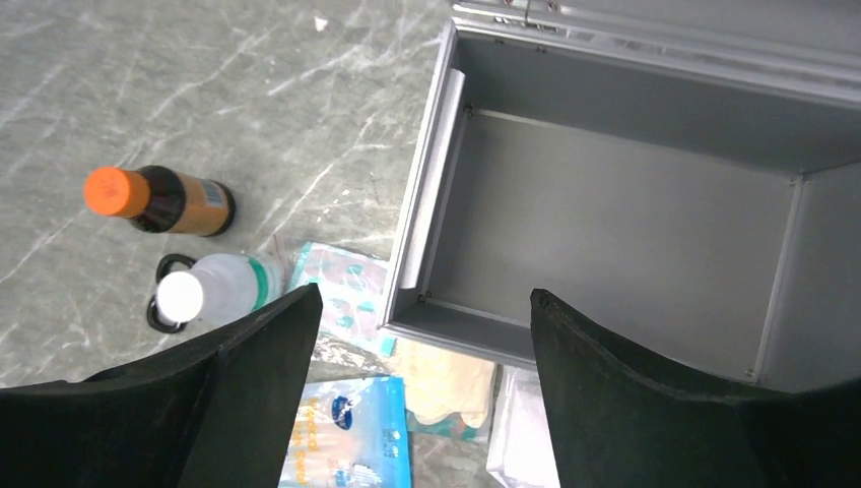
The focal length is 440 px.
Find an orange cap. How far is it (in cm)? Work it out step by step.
Pixel: (115, 187)
Opposite edges: (112, 215), (121, 168)
Size in pixels = √((121 - 112)² + (215 - 168)²) = 48 px
Physical size ≈ 2.8 cm
Distance = focal length · physical size / size in pixels = 440 · 2.8 / 48 = 25.7 cm
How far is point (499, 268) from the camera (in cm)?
32.5
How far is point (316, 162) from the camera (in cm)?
34.3
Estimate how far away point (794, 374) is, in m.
0.271
